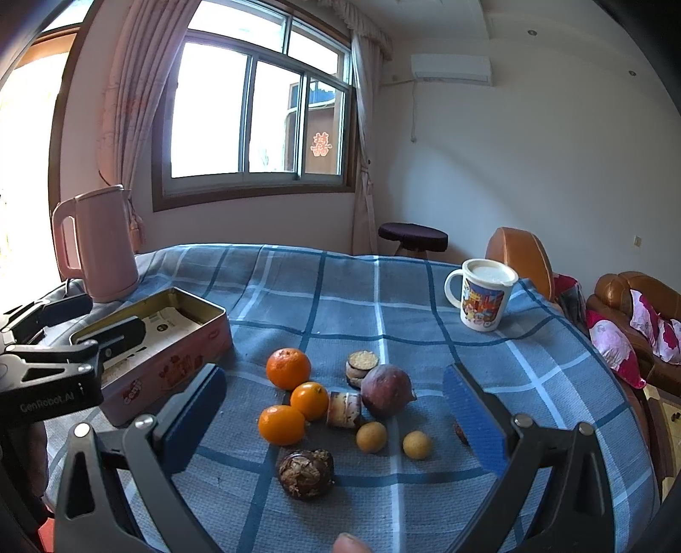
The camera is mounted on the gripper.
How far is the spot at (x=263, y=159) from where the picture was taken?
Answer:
161.0 cm
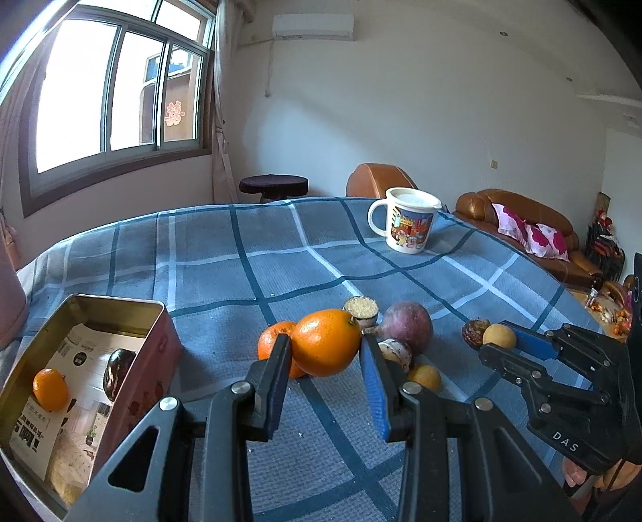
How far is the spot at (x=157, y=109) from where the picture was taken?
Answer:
115.5 cm
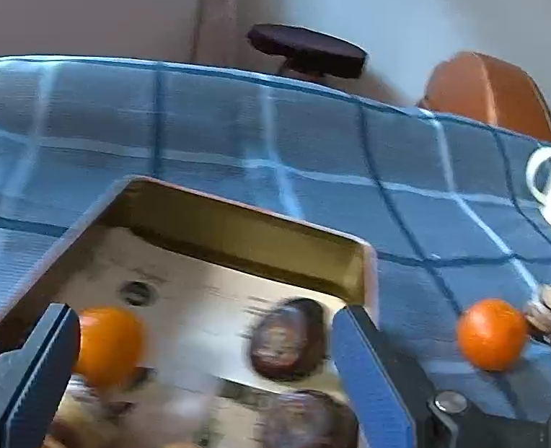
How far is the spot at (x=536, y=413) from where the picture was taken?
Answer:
22.7 cm
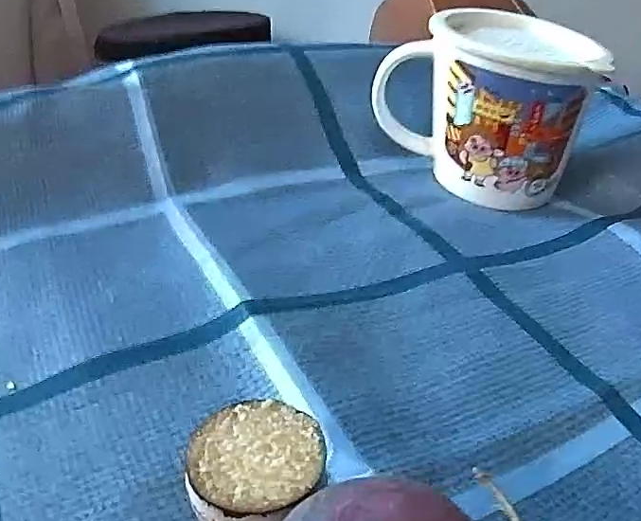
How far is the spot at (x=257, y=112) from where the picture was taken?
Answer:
32.9 cm
